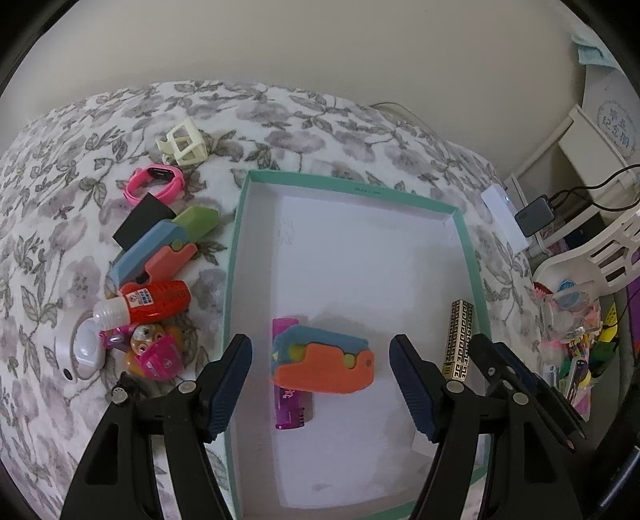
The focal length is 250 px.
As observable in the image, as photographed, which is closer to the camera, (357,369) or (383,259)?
(357,369)

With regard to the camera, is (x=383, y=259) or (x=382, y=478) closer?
(x=382, y=478)

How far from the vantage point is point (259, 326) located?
0.576ft

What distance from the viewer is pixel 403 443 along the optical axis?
0.533ft

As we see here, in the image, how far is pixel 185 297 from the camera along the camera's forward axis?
0.519ft

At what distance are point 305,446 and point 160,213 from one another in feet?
0.685

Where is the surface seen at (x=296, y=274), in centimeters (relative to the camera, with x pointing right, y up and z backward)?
(-1.8, 0.0, -19.8)

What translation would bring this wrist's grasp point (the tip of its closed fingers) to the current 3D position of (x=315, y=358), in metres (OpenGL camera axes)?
(-0.002, -0.017, -0.017)

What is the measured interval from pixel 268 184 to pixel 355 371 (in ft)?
0.558

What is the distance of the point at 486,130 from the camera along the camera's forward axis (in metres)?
0.351

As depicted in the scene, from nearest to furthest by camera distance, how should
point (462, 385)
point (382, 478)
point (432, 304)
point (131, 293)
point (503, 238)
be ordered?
point (462, 385) < point (131, 293) < point (382, 478) < point (432, 304) < point (503, 238)

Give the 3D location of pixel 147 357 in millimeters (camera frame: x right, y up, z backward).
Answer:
(-105, -50, -118)

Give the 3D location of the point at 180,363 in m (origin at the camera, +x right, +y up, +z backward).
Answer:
(-0.092, -0.058, -0.137)

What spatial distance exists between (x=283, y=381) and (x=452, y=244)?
0.230 meters

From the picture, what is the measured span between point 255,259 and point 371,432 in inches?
6.64

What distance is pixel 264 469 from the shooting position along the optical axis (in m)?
0.135

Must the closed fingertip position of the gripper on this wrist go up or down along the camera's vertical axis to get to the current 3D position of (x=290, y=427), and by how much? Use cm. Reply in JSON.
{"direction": "down", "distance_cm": 6.9}

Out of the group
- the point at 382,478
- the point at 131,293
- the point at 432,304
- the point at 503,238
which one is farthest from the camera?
the point at 503,238

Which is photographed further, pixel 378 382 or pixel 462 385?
pixel 378 382

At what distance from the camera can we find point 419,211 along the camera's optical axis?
0.248m

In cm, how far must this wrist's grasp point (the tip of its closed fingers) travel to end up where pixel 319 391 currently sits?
4.1

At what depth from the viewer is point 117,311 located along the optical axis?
0.113 metres

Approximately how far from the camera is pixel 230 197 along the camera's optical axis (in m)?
0.214

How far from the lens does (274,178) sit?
0.204 metres

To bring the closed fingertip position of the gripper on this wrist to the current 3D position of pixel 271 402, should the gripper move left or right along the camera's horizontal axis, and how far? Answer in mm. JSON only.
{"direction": "left", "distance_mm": 33}

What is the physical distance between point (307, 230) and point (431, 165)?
0.780ft

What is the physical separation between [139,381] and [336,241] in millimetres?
202
